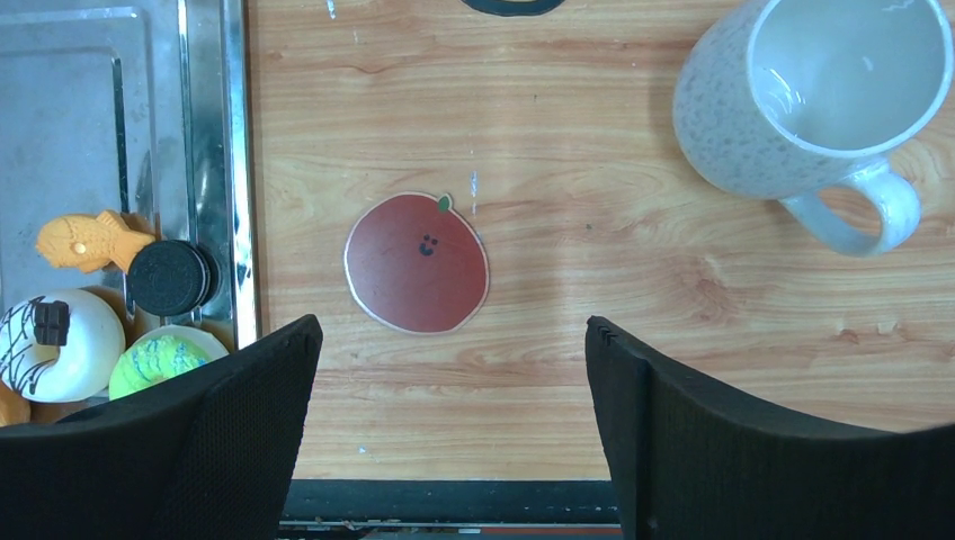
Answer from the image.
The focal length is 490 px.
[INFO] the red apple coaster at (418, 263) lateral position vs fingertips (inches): left by 1
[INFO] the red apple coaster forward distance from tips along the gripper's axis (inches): 4
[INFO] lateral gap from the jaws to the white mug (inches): right by 7
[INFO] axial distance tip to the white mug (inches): 6
